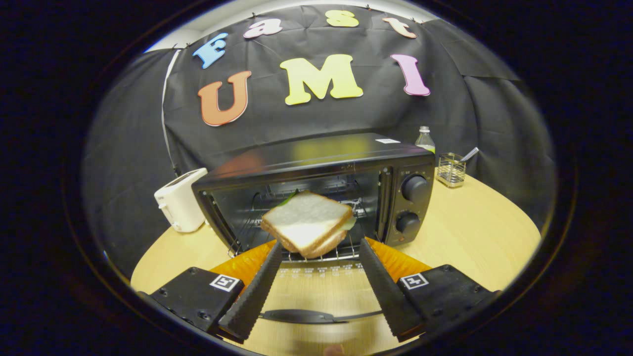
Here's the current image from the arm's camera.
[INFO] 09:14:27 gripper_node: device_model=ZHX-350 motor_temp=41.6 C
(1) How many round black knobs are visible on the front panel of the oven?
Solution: Two knobs
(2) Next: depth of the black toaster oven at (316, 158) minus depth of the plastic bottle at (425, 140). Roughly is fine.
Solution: -16 cm.
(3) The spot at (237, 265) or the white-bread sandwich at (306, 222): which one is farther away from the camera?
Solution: The white-bread sandwich.
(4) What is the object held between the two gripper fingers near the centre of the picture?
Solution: It is a sandwich made with white bread.
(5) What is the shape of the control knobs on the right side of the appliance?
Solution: Round
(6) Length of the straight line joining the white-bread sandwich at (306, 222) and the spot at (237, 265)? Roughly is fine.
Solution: 12 cm.
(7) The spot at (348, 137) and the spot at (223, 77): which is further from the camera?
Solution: The spot at (223, 77).
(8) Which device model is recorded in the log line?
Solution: ZHX-350
